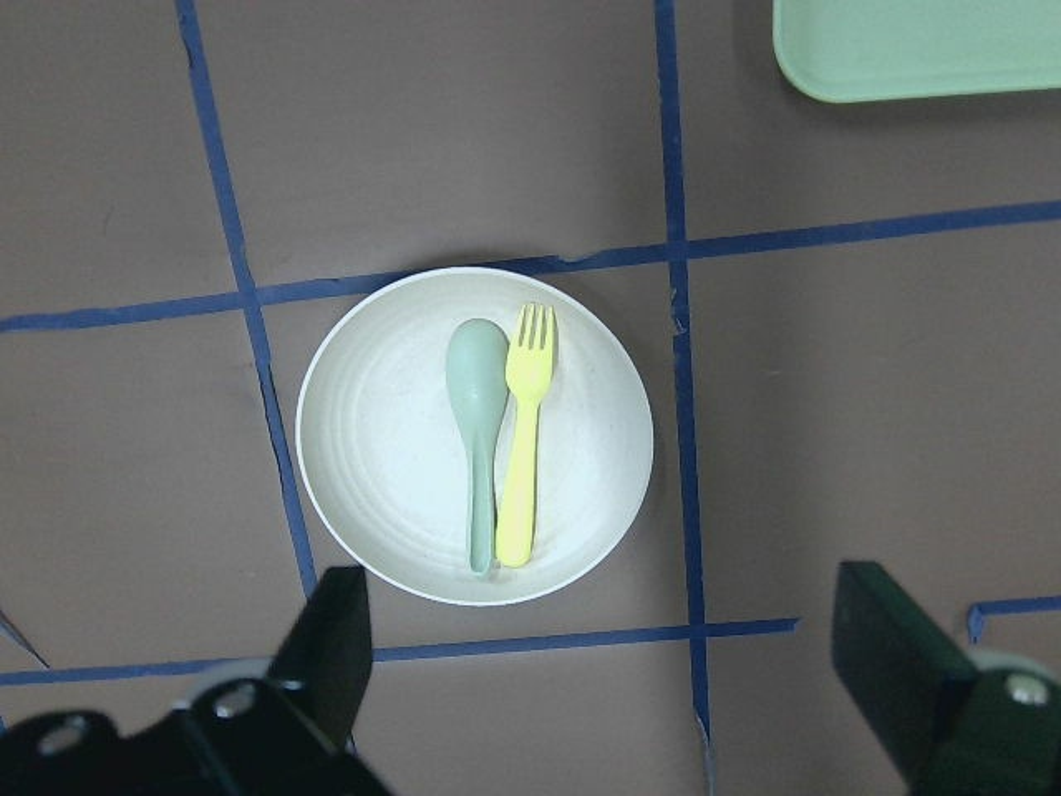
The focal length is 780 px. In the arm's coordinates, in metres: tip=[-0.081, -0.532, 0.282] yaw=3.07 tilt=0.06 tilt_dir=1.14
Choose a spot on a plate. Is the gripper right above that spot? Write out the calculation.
Plate: pixel (377, 438)
Where the gripper would land: (586, 335)
Error right in the image ≈ -0.124 m
Error up in the image ≈ -0.062 m
Image right, in the arm's axes = (cos(yaw), sin(yaw)) = (cos(3.07), sin(3.07)) = (-0.997, 0.072)
Image up, in the arm's axes = (-sin(yaw), cos(yaw)) = (-0.072, -0.997)
Move = error right · image right + error up · image up = -0.124 · (-0.997, 0.072) + (-0.062) · (-0.072, -0.997) = (0.128, 0.053) m
Goal = tip + move = (-0.081, -0.532) + (0.128, 0.053) = (0.047, -0.479) m
Distance to move = √(0.128² + 0.053²) = 0.139 m
Lined up (within 0.02 m)? 0.139 ≥ 0.02, so no
